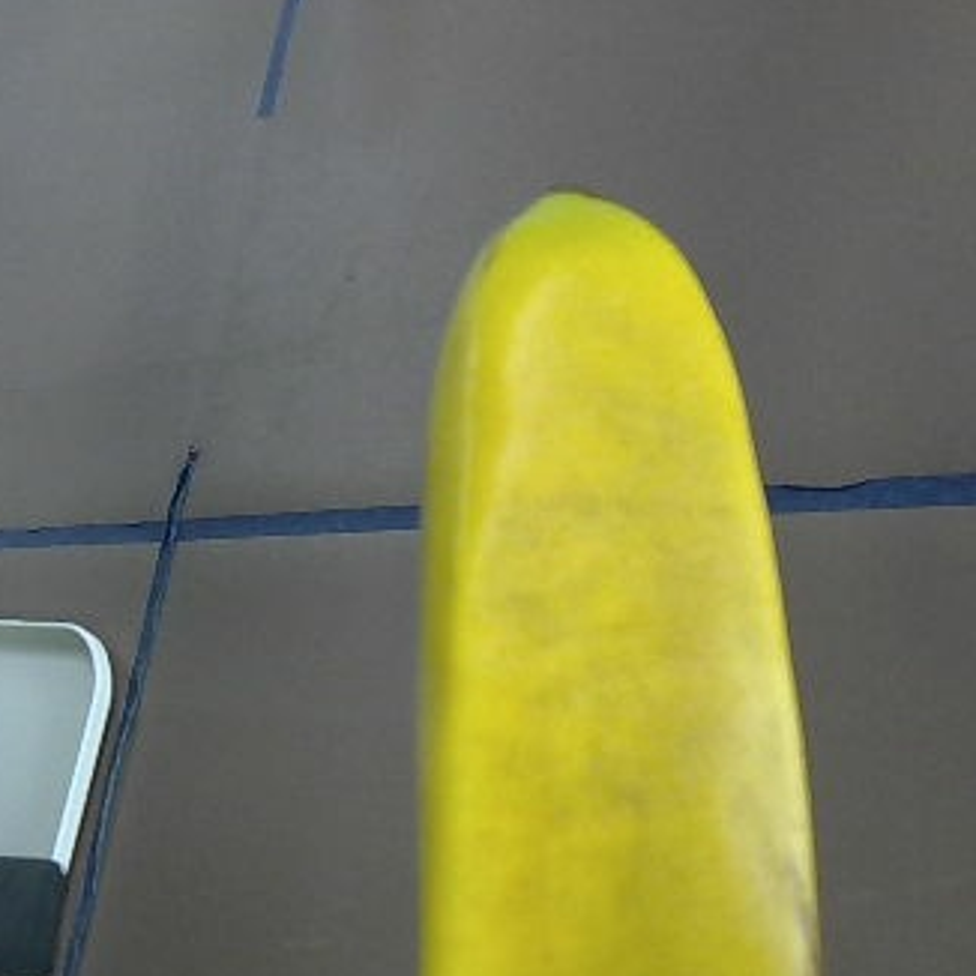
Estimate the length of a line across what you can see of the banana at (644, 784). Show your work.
Actual size ≈ 3.1 cm
Endpoints: (423, 784), (803, 784)
Apparent size = 803 - 423 = 380 px
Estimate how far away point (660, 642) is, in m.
0.11
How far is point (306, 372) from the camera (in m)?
0.59
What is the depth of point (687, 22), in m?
0.52
